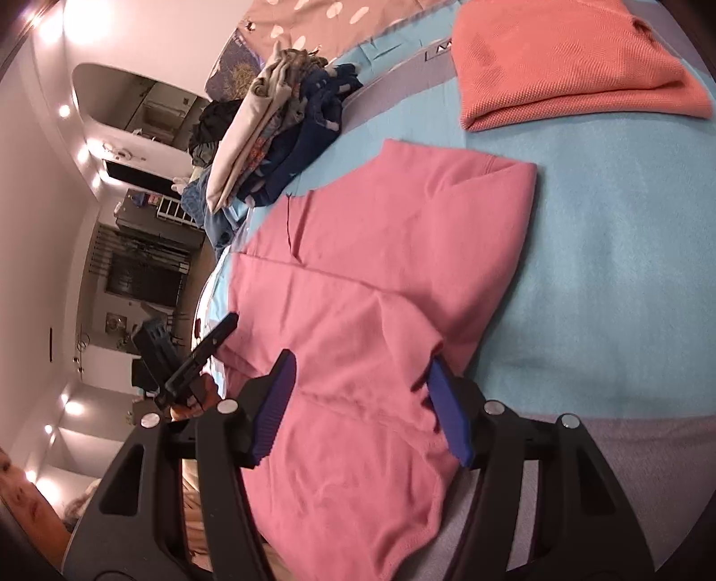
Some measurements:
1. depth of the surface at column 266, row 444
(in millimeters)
75
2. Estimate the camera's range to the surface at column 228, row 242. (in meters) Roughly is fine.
1.02
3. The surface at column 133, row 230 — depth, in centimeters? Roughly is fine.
355
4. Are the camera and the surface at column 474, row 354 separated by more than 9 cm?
yep
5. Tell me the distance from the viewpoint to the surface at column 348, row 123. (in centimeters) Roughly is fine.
30
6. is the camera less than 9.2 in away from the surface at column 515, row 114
yep
